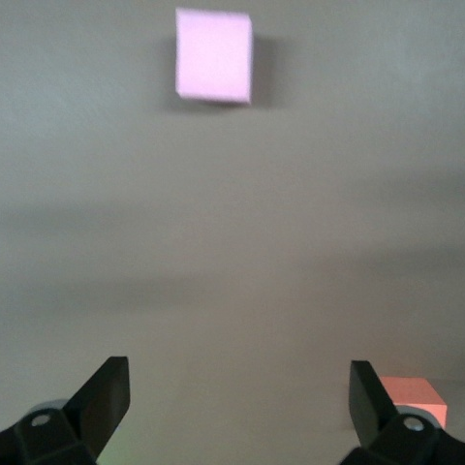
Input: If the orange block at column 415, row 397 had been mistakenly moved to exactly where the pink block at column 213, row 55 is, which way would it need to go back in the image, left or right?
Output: right
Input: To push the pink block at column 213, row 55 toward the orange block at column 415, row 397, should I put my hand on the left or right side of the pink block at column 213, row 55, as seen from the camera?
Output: left
